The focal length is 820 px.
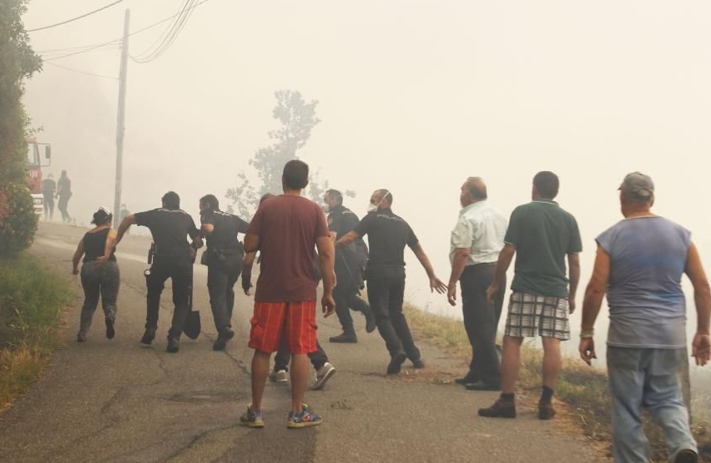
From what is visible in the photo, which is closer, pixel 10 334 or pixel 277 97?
pixel 10 334

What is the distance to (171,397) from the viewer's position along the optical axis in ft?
24.6

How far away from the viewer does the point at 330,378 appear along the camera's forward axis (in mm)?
8550

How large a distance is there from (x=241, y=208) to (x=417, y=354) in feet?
143

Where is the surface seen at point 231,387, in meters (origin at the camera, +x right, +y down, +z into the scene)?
(-1.23, 1.55, 8.11)

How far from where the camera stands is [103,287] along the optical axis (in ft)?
34.5

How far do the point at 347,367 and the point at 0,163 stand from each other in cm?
819

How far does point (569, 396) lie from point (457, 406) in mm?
1528

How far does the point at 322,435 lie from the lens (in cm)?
614

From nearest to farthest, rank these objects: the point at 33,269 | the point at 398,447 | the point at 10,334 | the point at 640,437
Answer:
the point at 640,437
the point at 398,447
the point at 10,334
the point at 33,269

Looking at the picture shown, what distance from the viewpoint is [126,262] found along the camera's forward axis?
776 inches

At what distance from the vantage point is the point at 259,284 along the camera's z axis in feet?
21.0

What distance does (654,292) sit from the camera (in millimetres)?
5129

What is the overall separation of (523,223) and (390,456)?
8.43ft

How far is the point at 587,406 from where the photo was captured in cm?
792

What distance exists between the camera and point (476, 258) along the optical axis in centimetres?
844

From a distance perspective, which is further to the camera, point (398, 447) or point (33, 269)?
point (33, 269)

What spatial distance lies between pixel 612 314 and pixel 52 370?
19.5 feet

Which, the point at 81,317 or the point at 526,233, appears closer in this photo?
the point at 526,233

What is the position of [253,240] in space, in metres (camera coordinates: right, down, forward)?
(-0.79, 0.07, 6.34)

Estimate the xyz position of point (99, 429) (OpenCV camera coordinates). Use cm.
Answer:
(-196, 152, 625)

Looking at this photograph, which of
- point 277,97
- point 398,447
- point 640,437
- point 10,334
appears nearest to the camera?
point 640,437

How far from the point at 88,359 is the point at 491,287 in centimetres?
472
